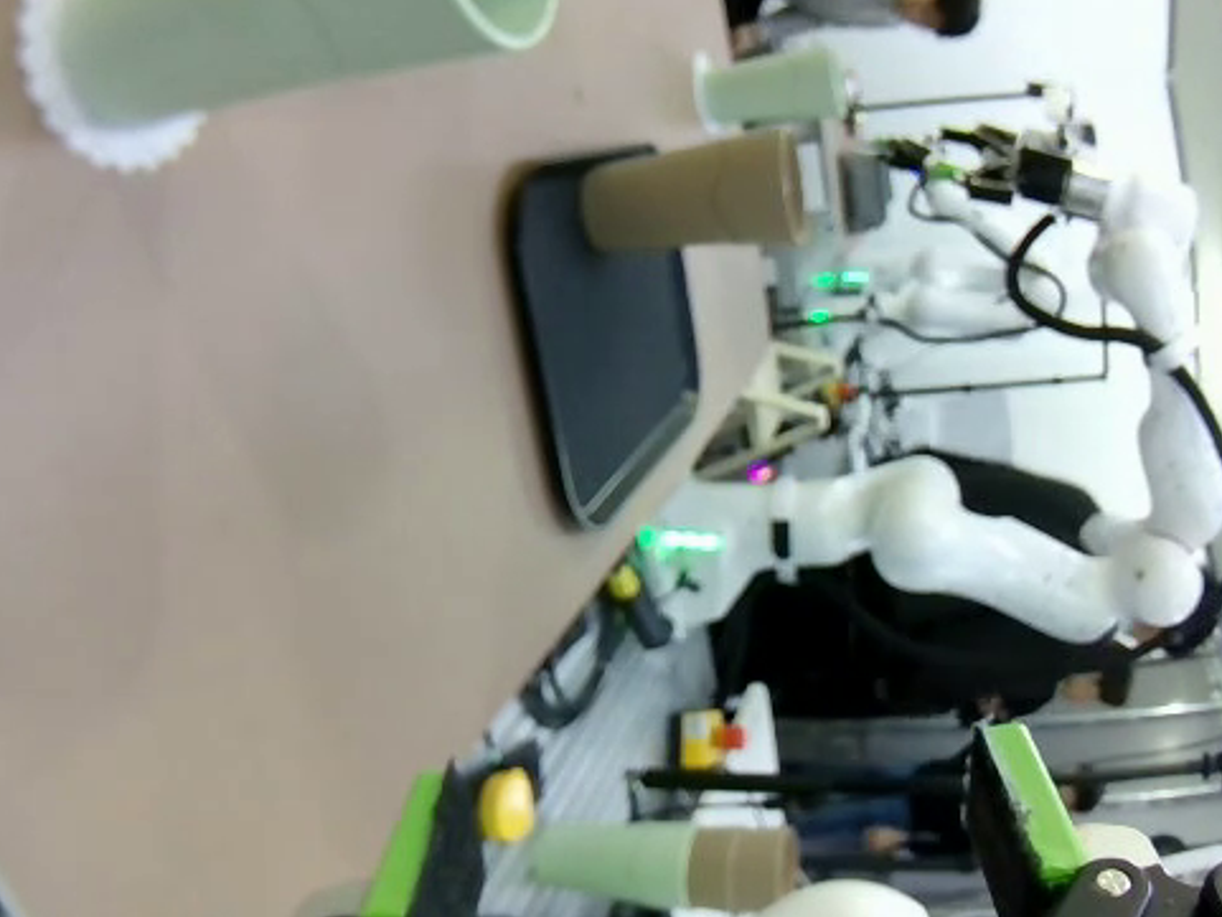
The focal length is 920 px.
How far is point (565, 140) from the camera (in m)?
0.668
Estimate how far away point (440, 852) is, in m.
0.111
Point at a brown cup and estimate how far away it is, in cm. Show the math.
Pixel: (727, 191)
Endpoints: (692, 148), (695, 242)
Size in pixels = √((695 − 692)² + (242 − 148)²) = 94 px
Real size ≈ 6.1 cm
Distance from the camera = focal length × real size ÷ size in pixels = 920 × 6.1 ÷ 94 = 59.7 cm
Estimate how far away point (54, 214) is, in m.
0.274
